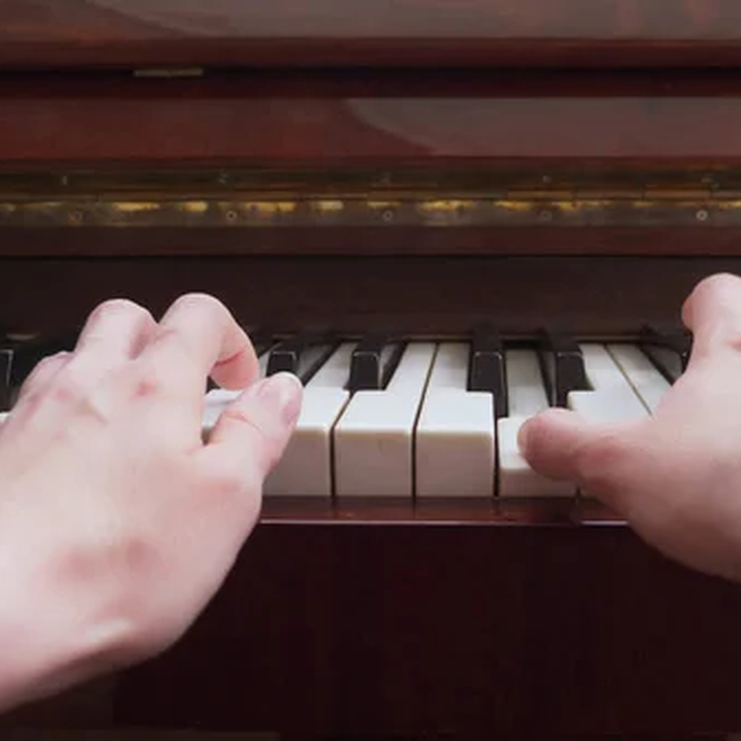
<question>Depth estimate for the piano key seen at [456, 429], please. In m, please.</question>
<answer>around 0.343 meters</answer>
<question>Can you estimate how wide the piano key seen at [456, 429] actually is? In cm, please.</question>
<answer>around 2.1 centimeters</answer>
